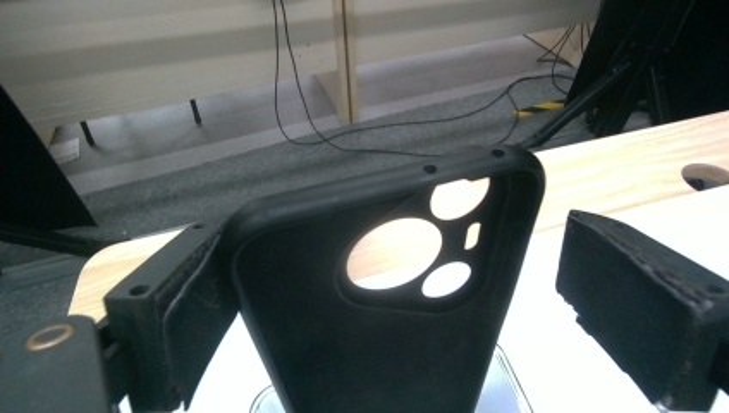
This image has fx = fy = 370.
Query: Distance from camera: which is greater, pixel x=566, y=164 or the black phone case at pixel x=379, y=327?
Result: Pixel x=566, y=164, I'd say.
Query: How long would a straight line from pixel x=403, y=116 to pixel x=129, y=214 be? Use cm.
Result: Close to 113.3 cm.
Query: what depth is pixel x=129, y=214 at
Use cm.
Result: Its depth is about 129.6 cm.
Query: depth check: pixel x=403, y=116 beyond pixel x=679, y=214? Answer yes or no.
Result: yes
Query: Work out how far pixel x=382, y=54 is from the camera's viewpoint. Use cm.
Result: Pixel x=382, y=54 sits about 139.5 cm away.
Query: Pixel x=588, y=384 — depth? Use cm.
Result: Approximately 20.6 cm.
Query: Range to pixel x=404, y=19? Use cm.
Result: About 133.0 cm from the camera.
